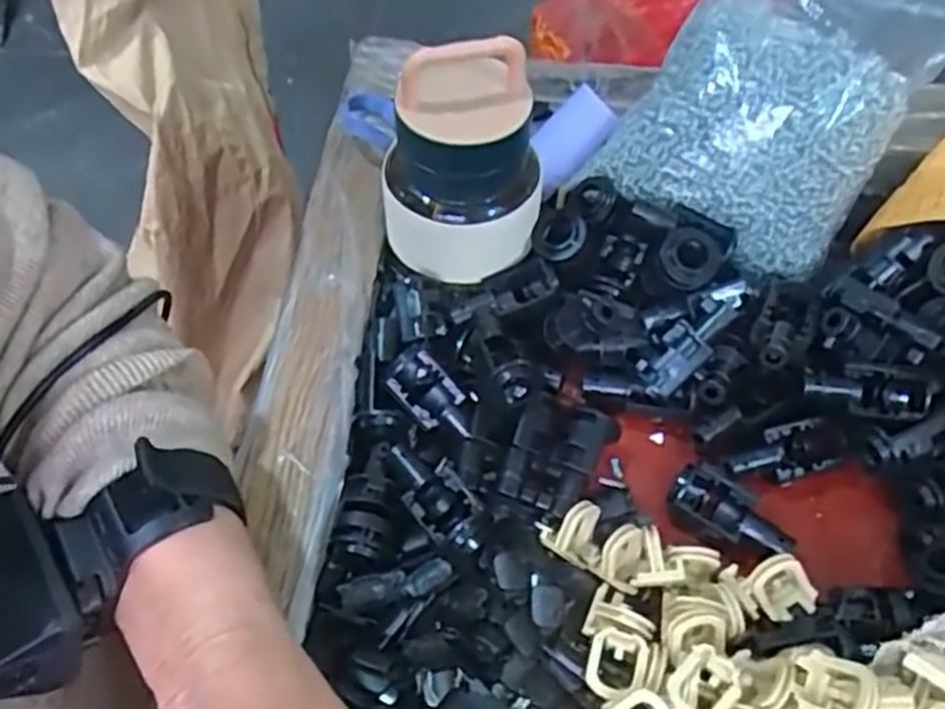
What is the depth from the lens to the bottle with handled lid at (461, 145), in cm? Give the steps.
Opposite edges: (447, 44), (471, 283)
Actual size parallel to the image plane ≈ 11.3 cm
Size in the image = √((471 - 447)² + (283 - 44)²) = 240 px
Focal length ≈ 780 px
Distance = focal length · actual size / size in the image = 780 · 11.3 / 240 = 36.7 cm
